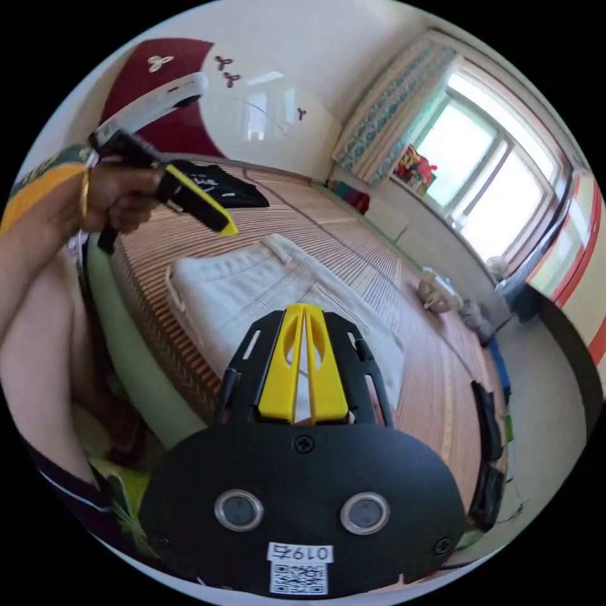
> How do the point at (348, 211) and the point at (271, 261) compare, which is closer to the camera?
The point at (271, 261).
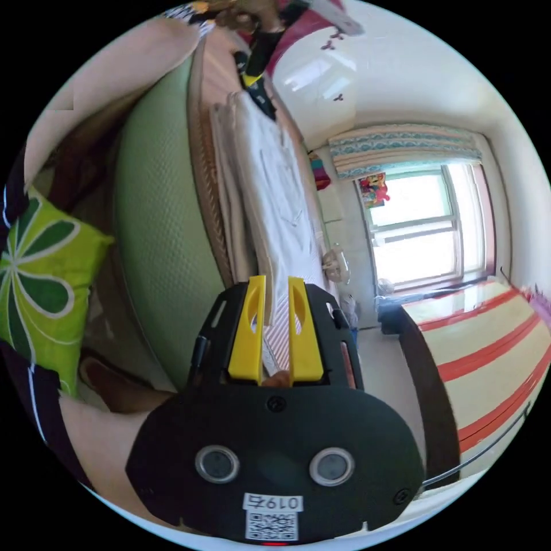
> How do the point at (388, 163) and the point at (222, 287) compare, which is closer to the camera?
The point at (222, 287).
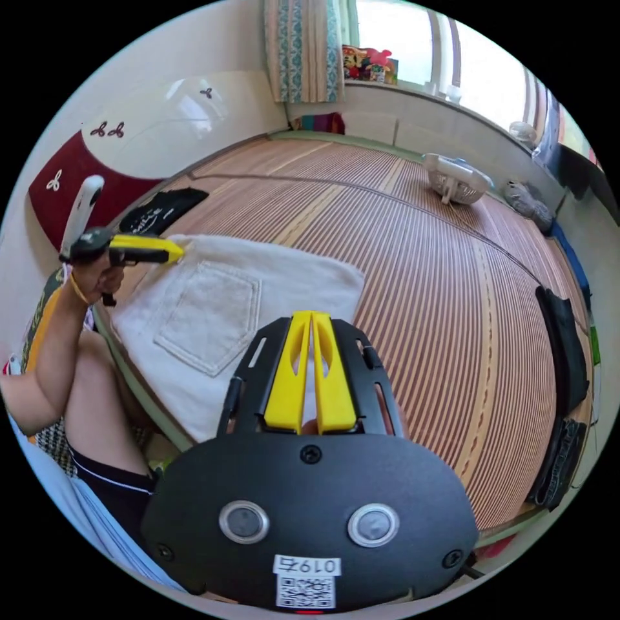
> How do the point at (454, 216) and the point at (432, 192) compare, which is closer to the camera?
The point at (454, 216).
